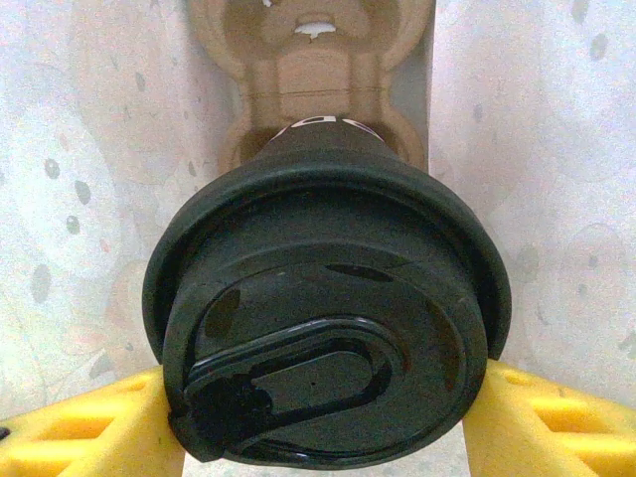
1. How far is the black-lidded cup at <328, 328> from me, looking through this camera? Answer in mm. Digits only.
74
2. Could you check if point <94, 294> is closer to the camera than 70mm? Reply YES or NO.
NO
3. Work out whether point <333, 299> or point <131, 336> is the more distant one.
point <131, 336>
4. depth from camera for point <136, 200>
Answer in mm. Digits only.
159
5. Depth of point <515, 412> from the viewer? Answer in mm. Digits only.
67
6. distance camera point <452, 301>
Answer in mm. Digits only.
73
